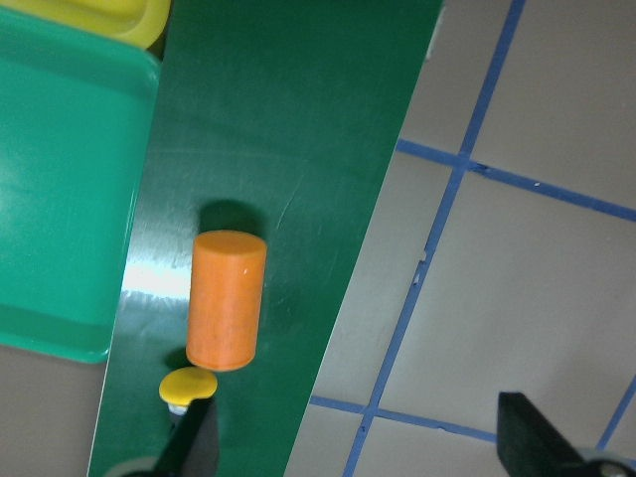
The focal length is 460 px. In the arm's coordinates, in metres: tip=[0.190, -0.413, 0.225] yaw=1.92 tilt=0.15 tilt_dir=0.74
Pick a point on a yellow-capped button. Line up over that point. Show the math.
Yellow-capped button: pixel (186, 385)
Spot straight below the gripper: (325, 268)
Error right in the picture: about -0.100 m
Error up in the picture: about -0.079 m
Picture right, in the arm's axes = (cos(yaw), sin(yaw)) = (cos(1.92), sin(1.92)) = (-0.342, 0.940)
Picture up, in the arm's axes = (-sin(yaw), cos(yaw)) = (-0.940, -0.342)
Move = error right * picture right + error up * picture up = -0.100 * (-0.342, 0.940) + (-0.079) * (-0.940, -0.342) = (0.108, -0.067) m
Target = tip + move = (0.190, -0.413) + (0.108, -0.067) = (0.298, -0.480) m
Distance to move = sqrt(0.108^2 + (-0.067)^2) = 0.127 m
Lined up to begin with (within 0.02 m)? 0.127 >= 0.02, so no
